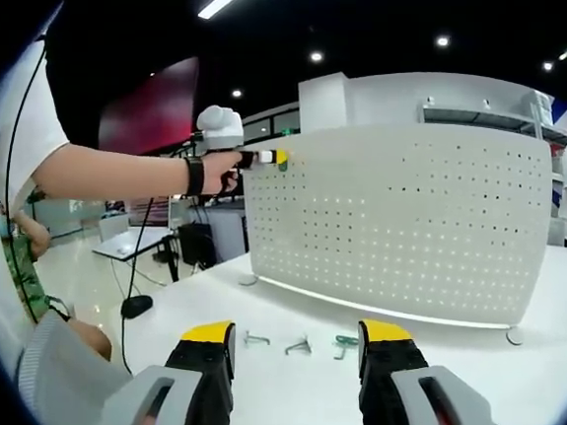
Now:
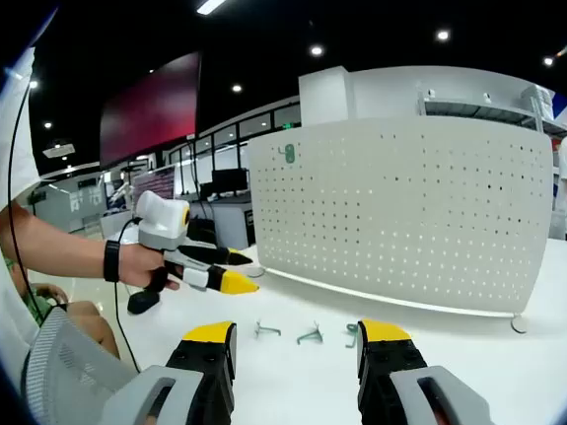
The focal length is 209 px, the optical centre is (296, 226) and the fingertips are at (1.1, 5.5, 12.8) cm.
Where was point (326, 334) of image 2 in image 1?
[315, 345]
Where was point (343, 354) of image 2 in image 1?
[332, 365]
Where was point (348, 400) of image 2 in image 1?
[341, 408]
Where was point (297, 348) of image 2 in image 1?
[285, 358]
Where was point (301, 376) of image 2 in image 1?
[288, 386]
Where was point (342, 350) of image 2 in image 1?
[331, 361]
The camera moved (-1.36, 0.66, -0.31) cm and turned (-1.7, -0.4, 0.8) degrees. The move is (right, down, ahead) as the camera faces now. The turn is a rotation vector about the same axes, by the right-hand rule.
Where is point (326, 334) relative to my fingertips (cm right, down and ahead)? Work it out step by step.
Match in image 1: (315, 345)
Lens distortion: too large to triangulate
Depth ≈ 32.9 cm
Right of the camera ≈ 5.4 cm
Down from the camera ≈ 19.0 cm
From the fingertips = (right, down, depth) - fingertips = (5.4, 19.0, 32.9) - (1.1, 5.5, 12.8) = (4.3, 13.5, 20.1) cm
Would the fingertips close on that exact spot? no
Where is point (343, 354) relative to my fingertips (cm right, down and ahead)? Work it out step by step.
Match in image 1: (332, 365)
Lens distortion: too large to triangulate
Depth ≈ 27.7 cm
Right of the camera ≈ 7.4 cm
Down from the camera ≈ 20.1 cm
From the fingertips = (right, down, depth) - fingertips = (7.4, 20.1, 27.7) - (1.1, 5.5, 12.8) = (6.3, 14.6, 14.9) cm
Would the fingertips close on that exact spot? no
